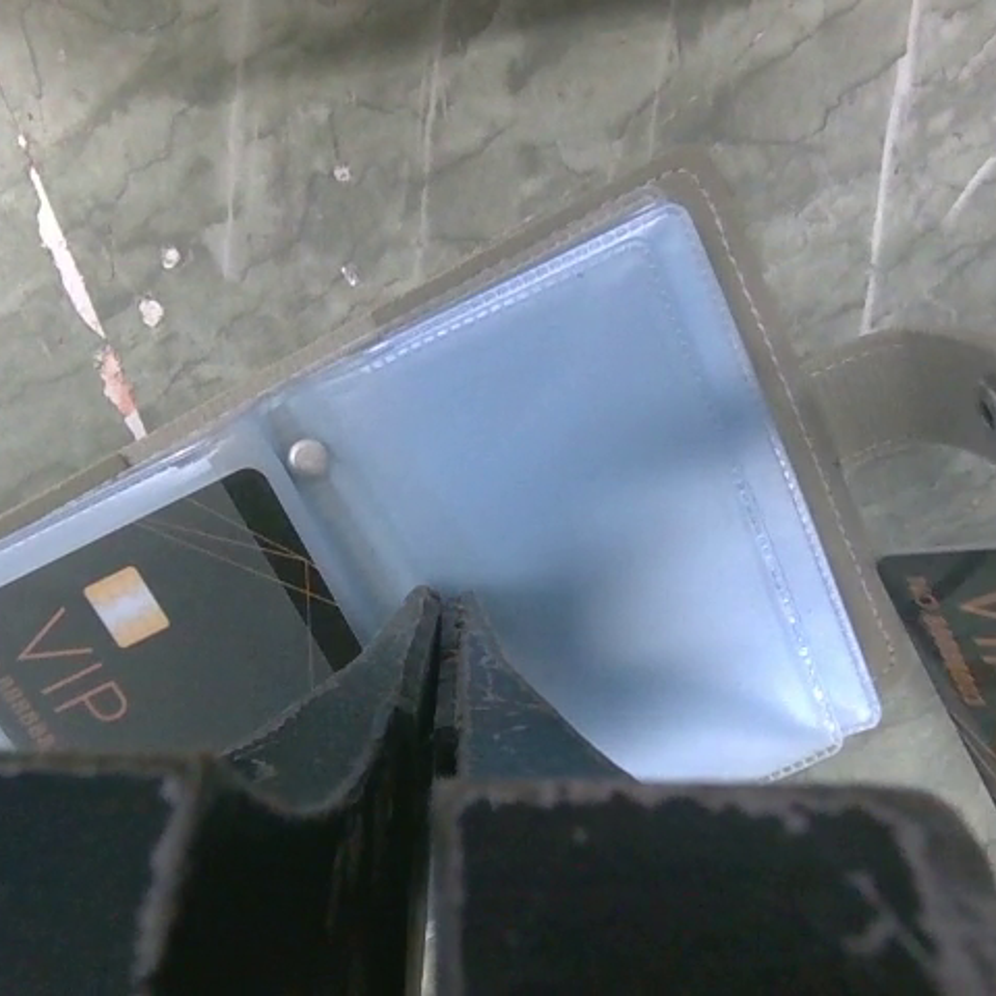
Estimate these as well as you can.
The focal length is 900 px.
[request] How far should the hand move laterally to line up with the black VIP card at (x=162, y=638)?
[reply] left: 1.6 inches
